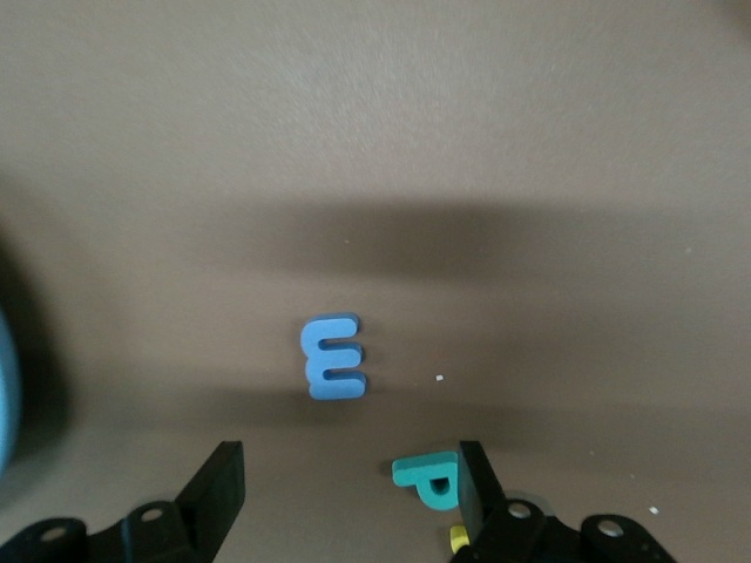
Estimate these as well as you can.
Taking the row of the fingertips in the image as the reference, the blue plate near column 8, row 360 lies above it.
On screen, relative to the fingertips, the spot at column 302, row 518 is lower.
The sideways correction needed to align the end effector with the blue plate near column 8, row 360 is 13.4 centimetres left.
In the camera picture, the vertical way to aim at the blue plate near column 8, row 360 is up.
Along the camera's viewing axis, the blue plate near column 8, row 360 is 17.6 centimetres out.
